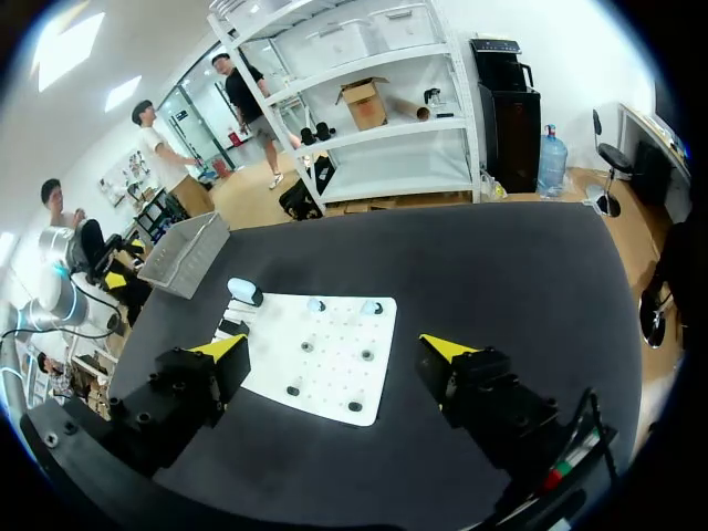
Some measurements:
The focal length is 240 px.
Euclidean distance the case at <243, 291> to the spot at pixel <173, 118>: 457.5 cm
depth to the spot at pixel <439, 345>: 9.1 cm
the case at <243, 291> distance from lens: 33.8 cm
